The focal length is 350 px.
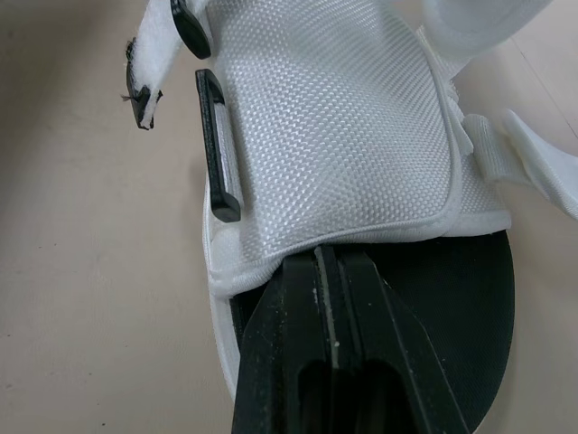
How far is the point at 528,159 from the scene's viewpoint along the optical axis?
12.4cm

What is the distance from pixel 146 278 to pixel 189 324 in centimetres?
2.1

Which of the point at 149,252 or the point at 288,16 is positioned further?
the point at 149,252

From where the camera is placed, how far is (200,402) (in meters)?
0.10

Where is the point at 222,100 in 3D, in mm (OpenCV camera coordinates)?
(-17, -29, 86)

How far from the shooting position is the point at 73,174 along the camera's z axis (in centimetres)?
12.8

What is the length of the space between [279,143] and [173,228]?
0.06 metres

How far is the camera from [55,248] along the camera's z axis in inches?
4.61

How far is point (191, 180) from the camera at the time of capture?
13.6 centimetres

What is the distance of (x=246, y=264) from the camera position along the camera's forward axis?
7.9 centimetres

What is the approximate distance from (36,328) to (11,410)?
0.02 m

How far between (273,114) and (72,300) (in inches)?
3.42

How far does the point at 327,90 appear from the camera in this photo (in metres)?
0.09

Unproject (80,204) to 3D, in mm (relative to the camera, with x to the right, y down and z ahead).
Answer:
(-75, -5, 125)

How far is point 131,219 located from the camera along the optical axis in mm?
126

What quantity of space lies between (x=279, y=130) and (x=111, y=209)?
0.08 meters

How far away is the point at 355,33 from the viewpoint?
10.6 centimetres

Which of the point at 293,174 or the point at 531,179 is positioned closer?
the point at 293,174

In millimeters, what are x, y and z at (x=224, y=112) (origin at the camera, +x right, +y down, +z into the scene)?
(-16, -26, 86)

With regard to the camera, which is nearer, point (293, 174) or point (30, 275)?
point (293, 174)

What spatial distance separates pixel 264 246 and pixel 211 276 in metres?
0.02
